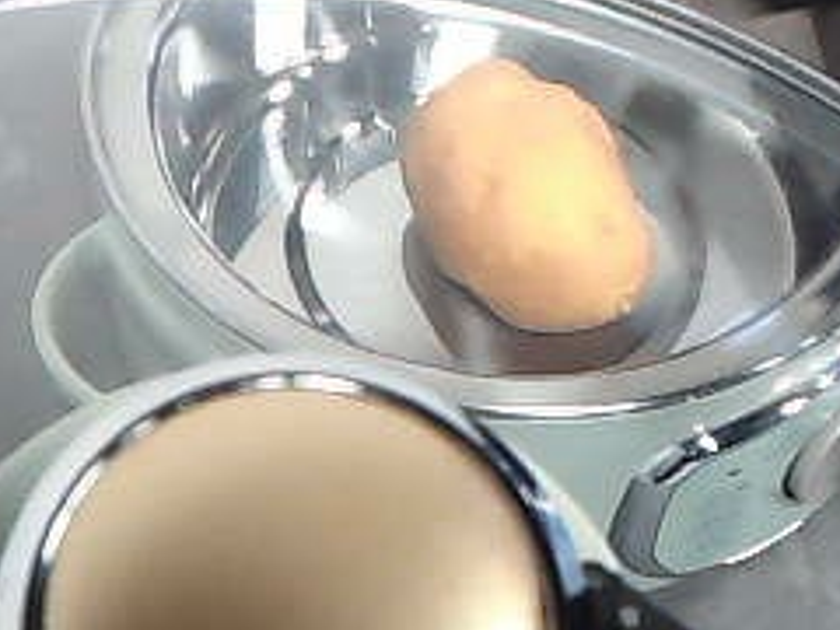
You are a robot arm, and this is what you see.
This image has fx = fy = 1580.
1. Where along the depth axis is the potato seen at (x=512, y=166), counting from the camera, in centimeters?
Around 45.2 centimeters.
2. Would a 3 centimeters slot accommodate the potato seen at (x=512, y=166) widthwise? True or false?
False.
